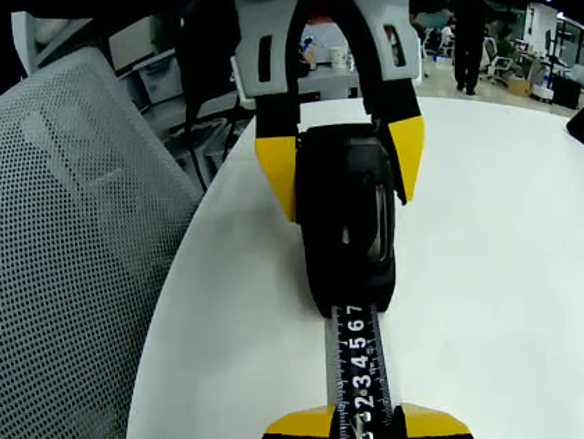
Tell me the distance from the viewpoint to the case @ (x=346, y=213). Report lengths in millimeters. 125 mm.
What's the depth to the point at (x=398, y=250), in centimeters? 18.2 cm.
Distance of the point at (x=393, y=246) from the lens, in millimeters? 132 mm.
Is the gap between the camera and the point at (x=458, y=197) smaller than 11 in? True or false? True.
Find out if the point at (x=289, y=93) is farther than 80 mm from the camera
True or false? True.
